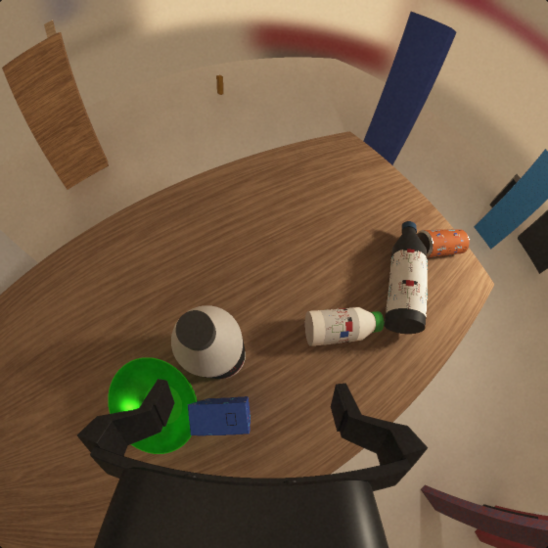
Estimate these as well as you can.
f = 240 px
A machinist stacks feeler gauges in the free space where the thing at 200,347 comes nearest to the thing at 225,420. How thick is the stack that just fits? 2.6 cm.
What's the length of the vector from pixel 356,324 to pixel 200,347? 20.7 cm.
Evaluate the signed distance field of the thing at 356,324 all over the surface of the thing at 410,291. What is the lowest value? 0.9 cm.
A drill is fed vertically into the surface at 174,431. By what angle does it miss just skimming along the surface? 47 degrees.
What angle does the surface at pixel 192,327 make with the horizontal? 0 degrees.
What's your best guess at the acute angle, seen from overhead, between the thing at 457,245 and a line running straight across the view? 10 degrees.
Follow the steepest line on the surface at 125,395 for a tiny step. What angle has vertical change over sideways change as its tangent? 52 degrees.
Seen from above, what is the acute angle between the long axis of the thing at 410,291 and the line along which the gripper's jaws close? 71 degrees.
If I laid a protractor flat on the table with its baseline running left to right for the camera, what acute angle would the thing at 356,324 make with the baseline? 4 degrees.
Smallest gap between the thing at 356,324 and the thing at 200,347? 8.5 cm.
